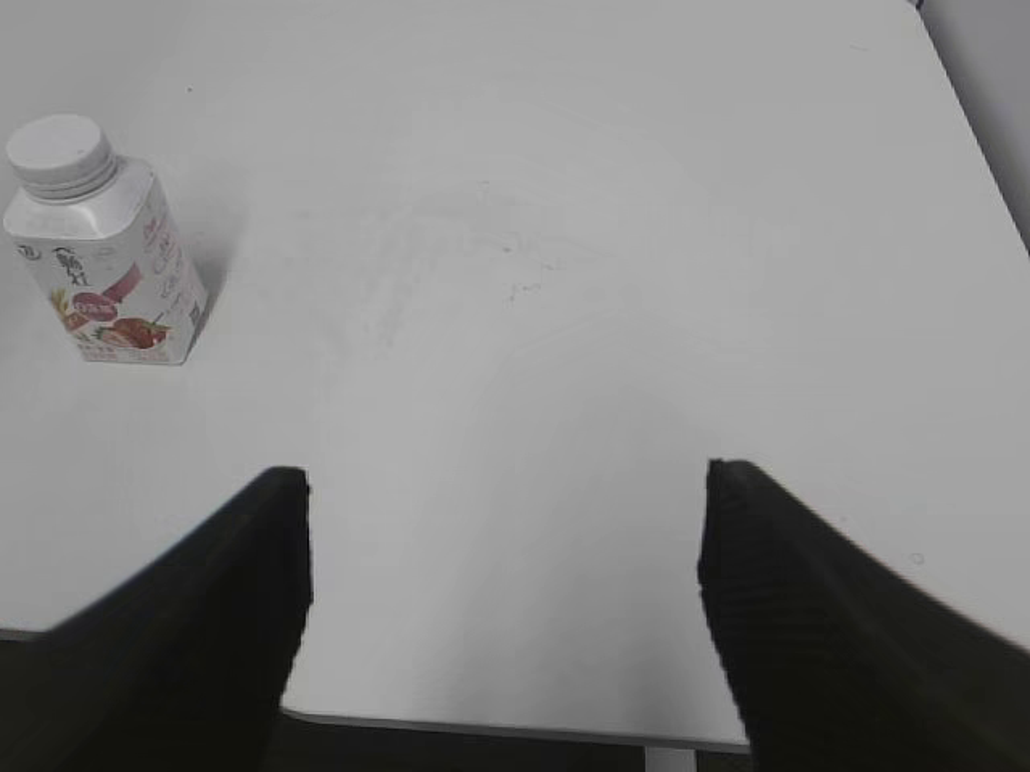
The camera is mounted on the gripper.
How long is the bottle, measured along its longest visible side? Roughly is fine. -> About 0.13 m
